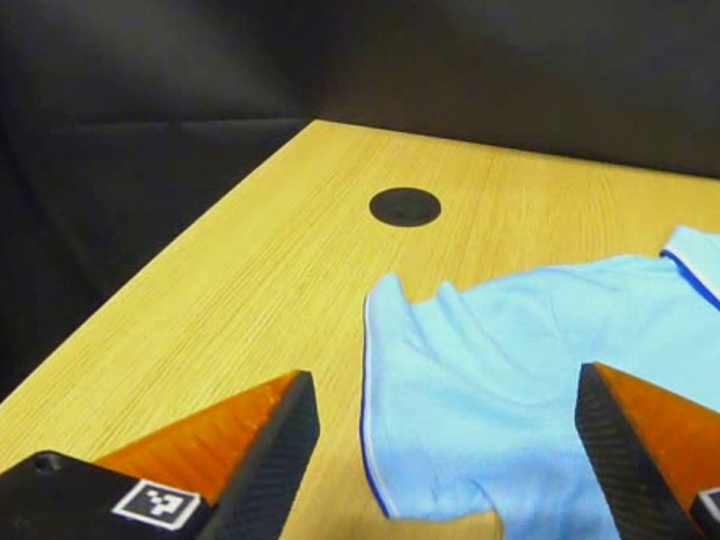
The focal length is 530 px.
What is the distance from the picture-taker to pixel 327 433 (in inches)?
8.76

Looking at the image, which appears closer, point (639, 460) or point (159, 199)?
point (639, 460)

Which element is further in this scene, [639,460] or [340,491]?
[340,491]

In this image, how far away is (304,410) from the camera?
0.494 ft

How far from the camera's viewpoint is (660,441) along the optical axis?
0.332 ft

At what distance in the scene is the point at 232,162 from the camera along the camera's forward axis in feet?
1.623

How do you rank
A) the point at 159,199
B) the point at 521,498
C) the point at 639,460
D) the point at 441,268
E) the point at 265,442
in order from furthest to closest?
the point at 159,199
the point at 441,268
the point at 521,498
the point at 265,442
the point at 639,460

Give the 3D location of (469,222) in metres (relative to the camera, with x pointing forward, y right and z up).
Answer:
(0.363, 0.077, 0.037)

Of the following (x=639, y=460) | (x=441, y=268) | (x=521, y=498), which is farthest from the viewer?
(x=441, y=268)

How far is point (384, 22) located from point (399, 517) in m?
0.387

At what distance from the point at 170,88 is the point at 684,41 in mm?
462

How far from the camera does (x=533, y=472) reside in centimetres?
19.9

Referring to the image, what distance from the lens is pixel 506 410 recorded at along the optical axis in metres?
0.229

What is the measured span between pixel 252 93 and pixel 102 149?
19.9 centimetres

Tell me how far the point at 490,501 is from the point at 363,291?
0.508 feet

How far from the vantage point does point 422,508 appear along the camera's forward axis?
0.189 metres

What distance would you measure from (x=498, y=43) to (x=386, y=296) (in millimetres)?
248

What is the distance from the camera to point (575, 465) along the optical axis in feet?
0.653

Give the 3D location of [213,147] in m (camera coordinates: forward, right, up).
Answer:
(0.487, -0.148, 0.129)

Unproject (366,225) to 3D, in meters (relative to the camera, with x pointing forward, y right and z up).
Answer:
(0.357, 0.004, 0.034)

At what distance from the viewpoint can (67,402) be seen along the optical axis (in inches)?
8.76

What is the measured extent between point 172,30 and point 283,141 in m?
0.163
